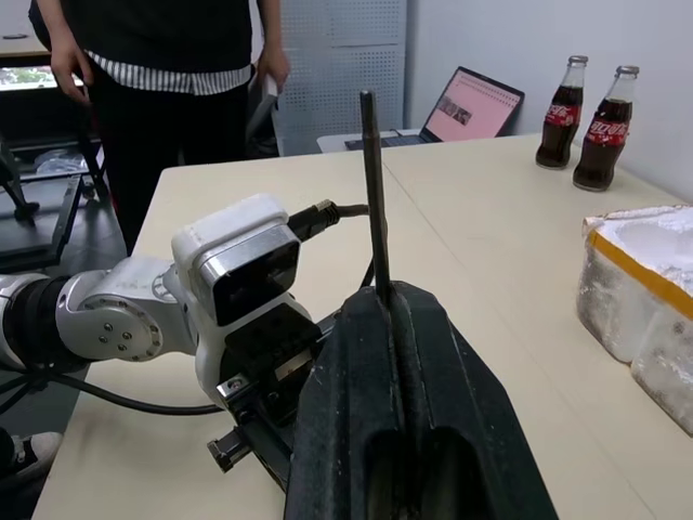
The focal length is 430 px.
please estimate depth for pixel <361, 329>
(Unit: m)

0.074

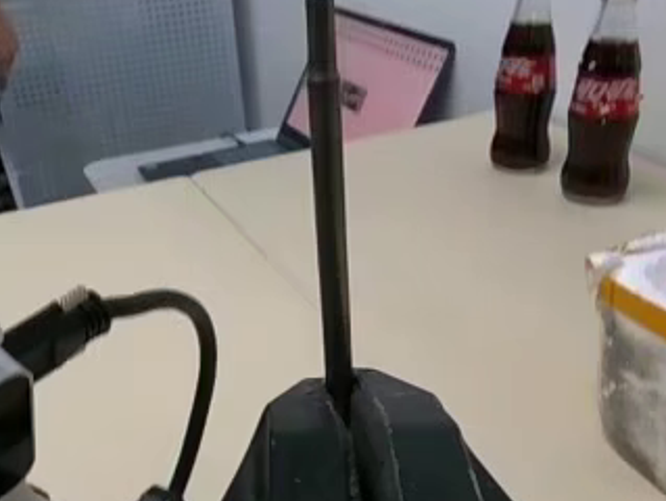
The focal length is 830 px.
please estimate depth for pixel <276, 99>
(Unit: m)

1.516

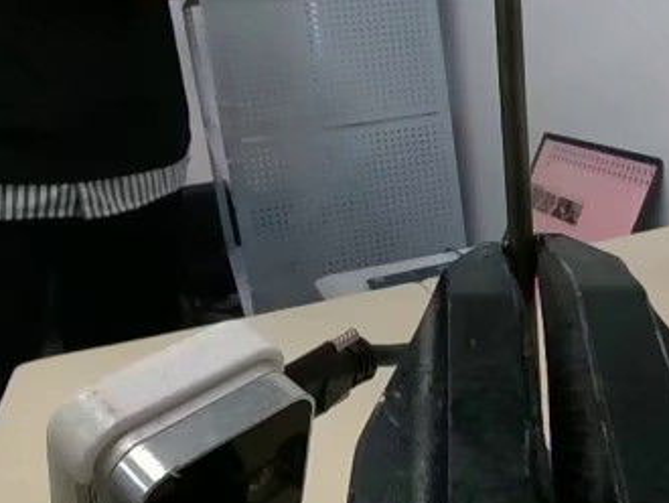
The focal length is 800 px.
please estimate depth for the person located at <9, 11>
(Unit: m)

0.902

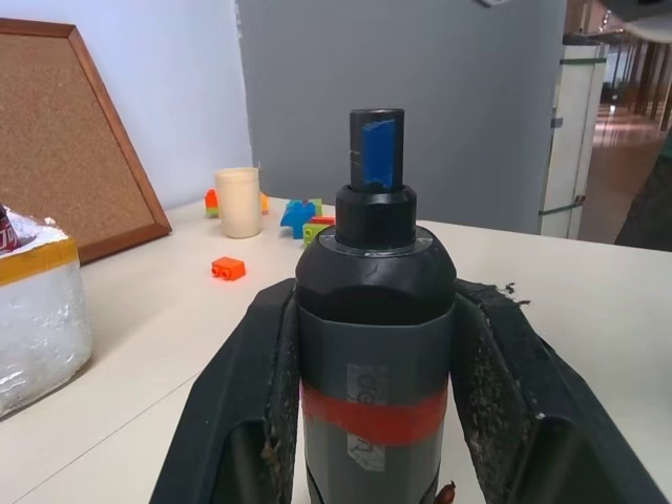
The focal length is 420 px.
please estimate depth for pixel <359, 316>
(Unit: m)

0.077

